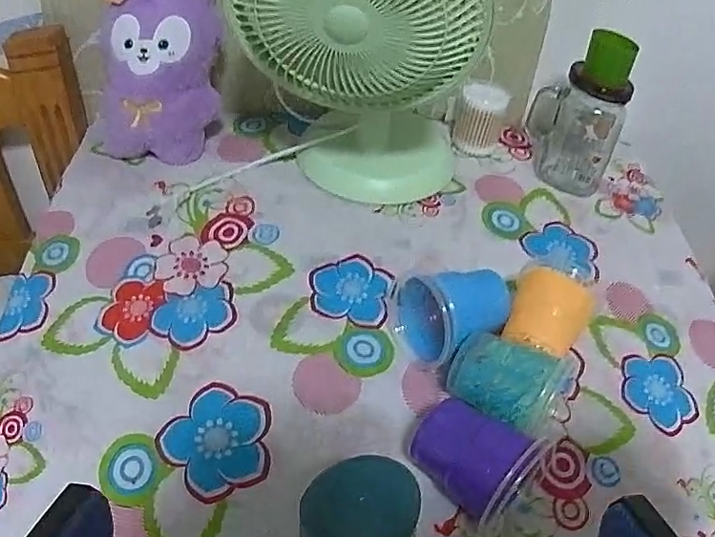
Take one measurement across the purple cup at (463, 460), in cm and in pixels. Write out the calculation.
Real span ≈ 6.0 cm
Edge pixels: (441, 492), (494, 418)
Apparent span = sqrt((494 - 441)^2 + (492 - 418)^2) = 91 px
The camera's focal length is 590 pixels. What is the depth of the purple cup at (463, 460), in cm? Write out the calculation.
Distance from the camera = focal length * real span / apparent span = 590 * 6.0 / 91 = 38.9 cm
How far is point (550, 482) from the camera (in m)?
0.41
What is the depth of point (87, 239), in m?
0.54
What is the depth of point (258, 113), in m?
0.70
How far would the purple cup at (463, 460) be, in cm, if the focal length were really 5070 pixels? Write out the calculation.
Distance from the camera = focal length * real span / apparent span = 5070 * 6.0 / 91 = 334.3 cm
